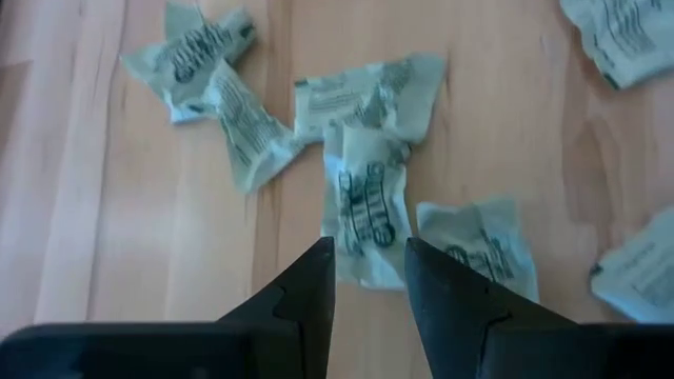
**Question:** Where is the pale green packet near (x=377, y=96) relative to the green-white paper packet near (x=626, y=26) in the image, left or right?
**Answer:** left

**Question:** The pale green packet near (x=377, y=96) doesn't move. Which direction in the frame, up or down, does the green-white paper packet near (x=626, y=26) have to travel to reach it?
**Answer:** down

